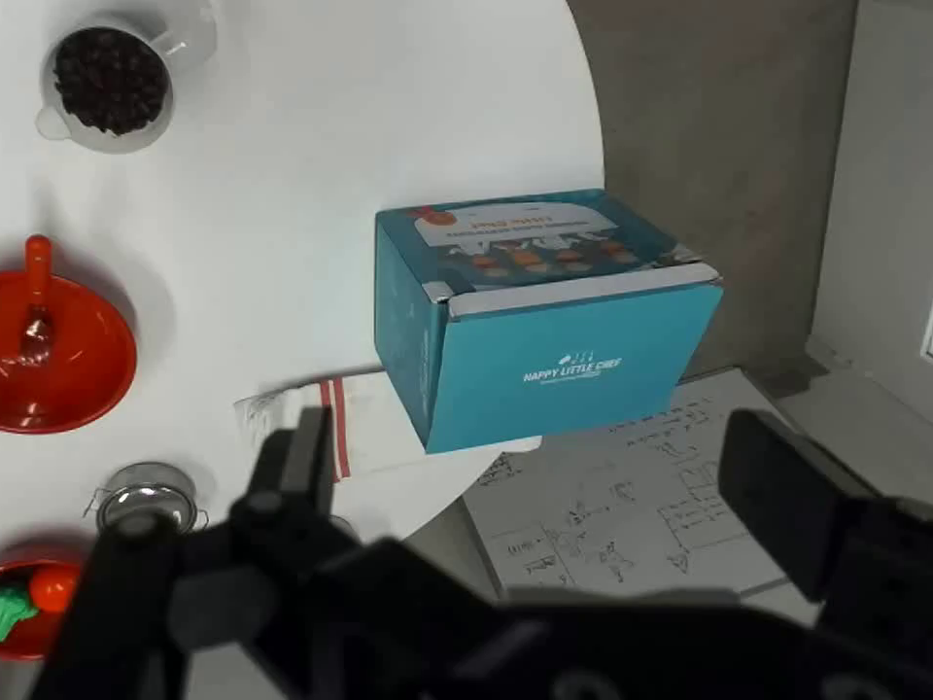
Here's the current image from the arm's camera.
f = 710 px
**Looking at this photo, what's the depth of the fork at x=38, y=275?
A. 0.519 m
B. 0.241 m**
A. 0.519 m

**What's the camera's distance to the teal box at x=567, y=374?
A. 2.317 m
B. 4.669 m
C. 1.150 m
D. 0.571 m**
D. 0.571 m

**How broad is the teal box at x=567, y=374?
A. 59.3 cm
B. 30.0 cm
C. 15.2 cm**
B. 30.0 cm

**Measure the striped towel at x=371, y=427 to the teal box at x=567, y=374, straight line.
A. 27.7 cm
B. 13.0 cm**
A. 27.7 cm

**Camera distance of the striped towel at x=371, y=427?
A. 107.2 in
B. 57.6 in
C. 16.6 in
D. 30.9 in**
D. 30.9 in

